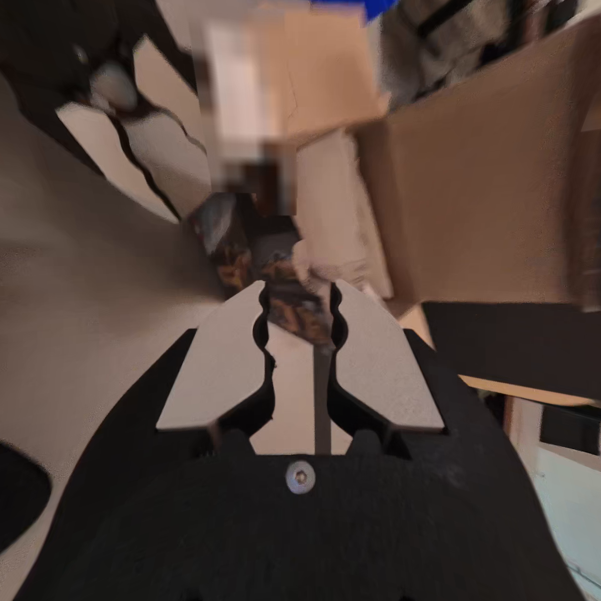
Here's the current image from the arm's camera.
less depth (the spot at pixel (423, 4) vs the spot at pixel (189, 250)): spot at pixel (189, 250)
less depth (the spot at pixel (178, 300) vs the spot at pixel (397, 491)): spot at pixel (397, 491)
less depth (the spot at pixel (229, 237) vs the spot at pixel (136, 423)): spot at pixel (136, 423)
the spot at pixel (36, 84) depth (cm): 15.3
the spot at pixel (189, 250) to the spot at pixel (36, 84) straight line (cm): 20.8
